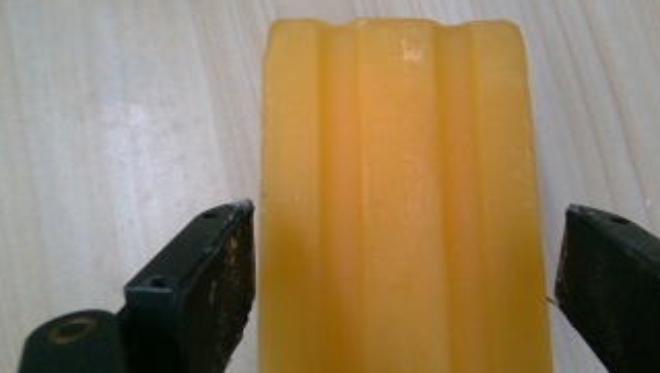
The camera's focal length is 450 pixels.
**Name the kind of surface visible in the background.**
Pale wood-grain surface

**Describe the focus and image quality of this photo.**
Slightly soft and grainy

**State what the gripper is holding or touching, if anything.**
The gripper doesn't appear to be holding anything; its open jaws are on either side of a ridged yellow-orange object.

**Compute the norm of the vector from the ridged yellow plastic toy block seen at 405,227 to the point at 368,50.**
Somewhere around 0.048 m.

